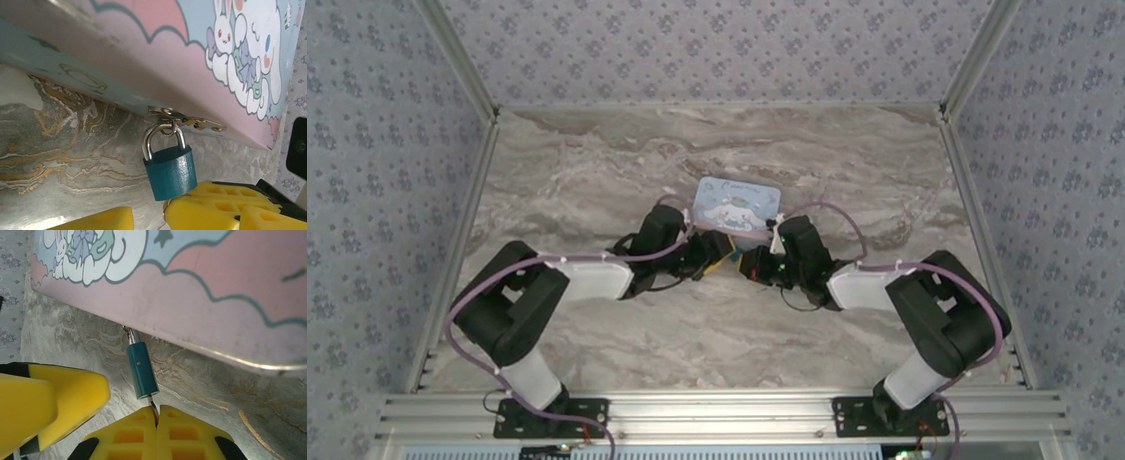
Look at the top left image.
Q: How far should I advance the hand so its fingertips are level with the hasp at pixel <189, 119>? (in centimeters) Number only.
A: 2.8
